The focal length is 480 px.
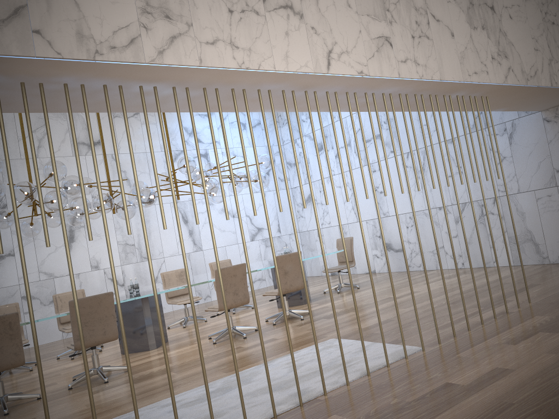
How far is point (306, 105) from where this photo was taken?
4786 mm

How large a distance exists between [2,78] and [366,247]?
297 cm

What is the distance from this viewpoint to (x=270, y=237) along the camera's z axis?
3.68 m

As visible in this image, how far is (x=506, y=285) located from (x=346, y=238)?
3427 millimetres

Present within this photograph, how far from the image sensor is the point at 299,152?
13.1m

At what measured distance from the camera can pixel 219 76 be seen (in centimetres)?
350

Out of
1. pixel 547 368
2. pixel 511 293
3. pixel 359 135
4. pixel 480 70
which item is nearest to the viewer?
pixel 547 368

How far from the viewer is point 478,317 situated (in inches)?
210

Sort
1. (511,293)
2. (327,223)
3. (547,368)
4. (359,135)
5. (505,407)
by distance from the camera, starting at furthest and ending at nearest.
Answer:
(327,223)
(359,135)
(511,293)
(547,368)
(505,407)

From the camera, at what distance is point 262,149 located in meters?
13.2

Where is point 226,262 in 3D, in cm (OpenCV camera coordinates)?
(-107, 105, 969)

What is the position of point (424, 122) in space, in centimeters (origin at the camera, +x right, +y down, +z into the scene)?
(292, -175, 973)

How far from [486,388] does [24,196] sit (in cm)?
542

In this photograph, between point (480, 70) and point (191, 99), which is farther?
point (480, 70)

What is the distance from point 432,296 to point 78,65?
583 cm

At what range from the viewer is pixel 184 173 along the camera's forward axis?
728 cm

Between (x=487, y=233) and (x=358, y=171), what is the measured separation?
11.2 feet

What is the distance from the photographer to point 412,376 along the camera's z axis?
12.6 feet

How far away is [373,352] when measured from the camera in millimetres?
4655

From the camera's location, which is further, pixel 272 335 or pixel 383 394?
pixel 272 335

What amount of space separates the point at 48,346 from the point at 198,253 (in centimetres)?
380

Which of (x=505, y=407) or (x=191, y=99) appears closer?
(x=505, y=407)

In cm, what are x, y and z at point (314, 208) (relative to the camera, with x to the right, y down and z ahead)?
(28, -1, 397)
